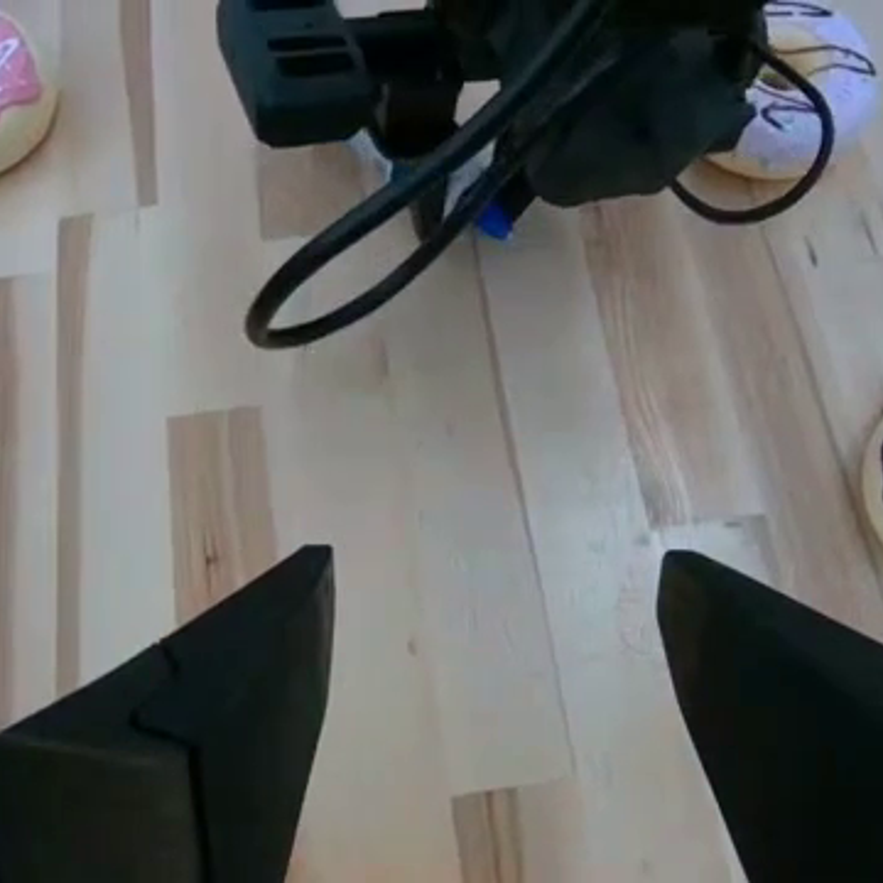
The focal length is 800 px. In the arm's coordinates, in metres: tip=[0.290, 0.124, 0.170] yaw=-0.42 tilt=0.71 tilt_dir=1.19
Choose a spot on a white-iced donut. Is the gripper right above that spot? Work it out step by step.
White-iced donut: pixel (818, 52)
Spot straight below the gripper: (471, 676)
Offset right in the image: about 0.147 m
Offset up in the image: about 0.247 m
Image right, in the arm's axes = (cos(yaw), sin(yaw)) = (cos(-0.42), sin(-0.42)) = (0.913, -0.408)
Image up, in the arm's axes = (-sin(yaw), cos(yaw)) = (0.408, 0.913)
Move = offset right * image right + offset up * image up = 0.147 * (0.913, -0.408) + 0.247 * (0.408, 0.913) = (0.235, 0.166) m
New position = tip + move = (0.290, 0.124) + (0.235, 0.166) = (0.525, 0.290) m
Distance to move = sqrt(0.235^2 + 0.166^2) = 0.288 m
Lined up (within 0.02 m)? 0.288 >= 0.02, so no
